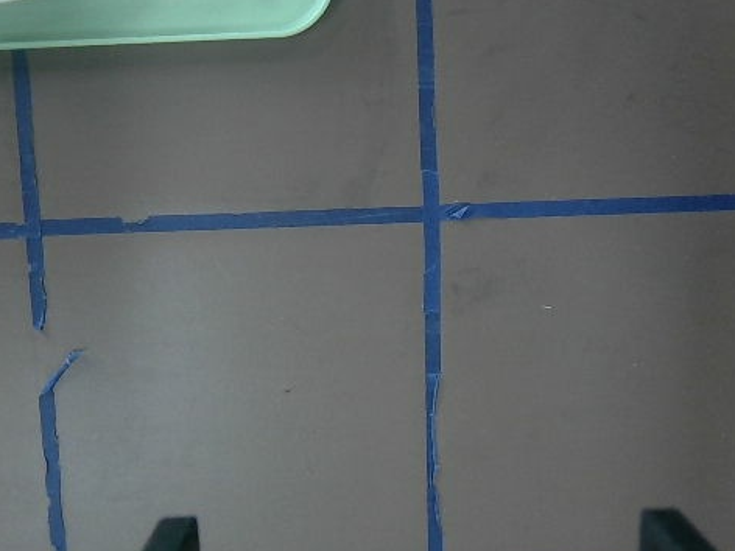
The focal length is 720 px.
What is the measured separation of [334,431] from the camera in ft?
1.54

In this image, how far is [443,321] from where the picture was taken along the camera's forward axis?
46.2 cm

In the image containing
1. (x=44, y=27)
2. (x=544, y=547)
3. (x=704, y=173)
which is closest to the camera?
(x=44, y=27)

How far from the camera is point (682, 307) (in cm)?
46.7

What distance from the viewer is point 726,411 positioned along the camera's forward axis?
1.570 ft

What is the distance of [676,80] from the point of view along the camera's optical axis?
445mm

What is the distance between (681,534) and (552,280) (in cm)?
33.7

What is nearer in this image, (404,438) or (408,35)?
(408,35)

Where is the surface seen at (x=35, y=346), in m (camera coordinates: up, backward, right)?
(-0.045, -0.454, -0.210)

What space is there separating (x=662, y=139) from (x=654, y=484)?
22.7 centimetres

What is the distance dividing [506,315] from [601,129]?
0.13 m

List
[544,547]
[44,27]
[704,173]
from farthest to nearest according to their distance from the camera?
[544,547], [704,173], [44,27]

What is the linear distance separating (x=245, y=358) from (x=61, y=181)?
157mm

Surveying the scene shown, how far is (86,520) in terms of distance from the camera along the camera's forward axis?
0.47 m

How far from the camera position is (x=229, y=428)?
1.535 ft

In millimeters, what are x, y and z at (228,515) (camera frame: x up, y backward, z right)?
(-159, -477, -92)

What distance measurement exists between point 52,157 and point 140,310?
4.22 inches

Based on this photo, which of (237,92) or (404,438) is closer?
(237,92)

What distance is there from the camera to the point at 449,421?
473 millimetres

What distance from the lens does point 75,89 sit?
43.2 cm

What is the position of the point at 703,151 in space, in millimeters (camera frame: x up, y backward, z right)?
(77, -452, 209)

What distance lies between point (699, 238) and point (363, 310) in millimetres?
218

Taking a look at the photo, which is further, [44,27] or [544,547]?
[544,547]
